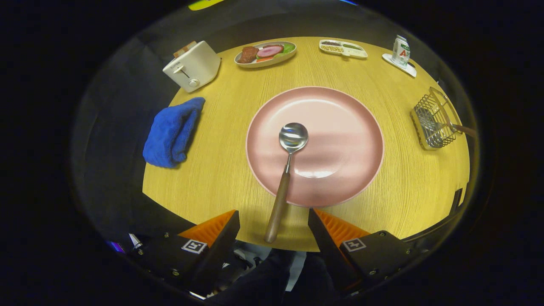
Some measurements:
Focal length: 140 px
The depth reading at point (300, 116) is 0.225 metres.
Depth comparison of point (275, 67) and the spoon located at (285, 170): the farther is point (275, 67).
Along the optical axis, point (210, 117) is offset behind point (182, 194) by 0.049 metres.
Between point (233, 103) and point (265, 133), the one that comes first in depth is point (265, 133).
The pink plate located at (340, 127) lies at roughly 0.201 metres from the camera.
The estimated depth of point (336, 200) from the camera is 0.159 metres.
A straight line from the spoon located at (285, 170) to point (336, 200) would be 0.081 metres long.
